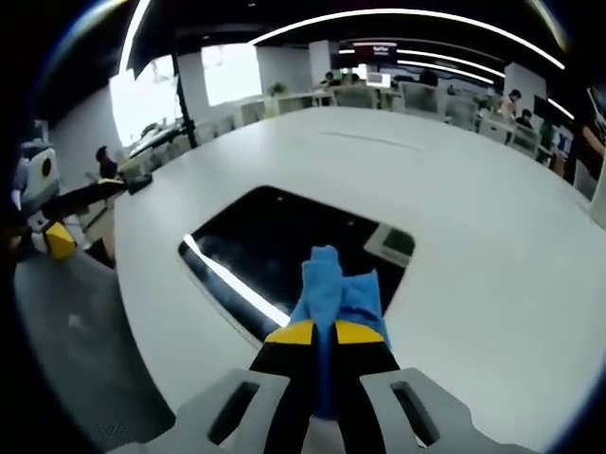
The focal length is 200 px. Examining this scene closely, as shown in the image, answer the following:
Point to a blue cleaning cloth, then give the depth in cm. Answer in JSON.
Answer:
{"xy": [333, 291], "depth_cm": 11.9}

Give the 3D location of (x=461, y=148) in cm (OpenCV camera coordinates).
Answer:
(42.7, -24.1, 42.9)

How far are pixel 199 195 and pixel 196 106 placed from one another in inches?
199.47

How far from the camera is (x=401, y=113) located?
82.8 cm

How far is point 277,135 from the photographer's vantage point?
0.554 meters

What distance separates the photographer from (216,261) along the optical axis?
0.184 meters

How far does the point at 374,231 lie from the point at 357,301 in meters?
0.093

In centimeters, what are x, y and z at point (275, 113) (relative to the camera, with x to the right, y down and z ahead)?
(-78.1, -235.6, 341.1)

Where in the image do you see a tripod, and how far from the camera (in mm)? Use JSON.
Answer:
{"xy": [189, 126], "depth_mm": 761}

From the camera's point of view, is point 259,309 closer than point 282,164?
Yes

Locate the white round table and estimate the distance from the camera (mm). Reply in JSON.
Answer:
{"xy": [473, 209], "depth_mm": 220}

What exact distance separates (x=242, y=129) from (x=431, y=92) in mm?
1794

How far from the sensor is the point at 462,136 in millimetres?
550

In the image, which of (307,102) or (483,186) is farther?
(307,102)

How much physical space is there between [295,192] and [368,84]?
3042 millimetres

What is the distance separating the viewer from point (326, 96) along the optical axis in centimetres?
344.3

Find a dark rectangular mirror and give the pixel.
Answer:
(285,241)

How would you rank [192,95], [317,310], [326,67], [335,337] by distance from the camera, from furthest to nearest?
[326,67]
[192,95]
[317,310]
[335,337]

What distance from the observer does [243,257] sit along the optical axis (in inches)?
7.31

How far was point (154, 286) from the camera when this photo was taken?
0.167 meters

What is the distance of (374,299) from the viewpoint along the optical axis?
0.420ft
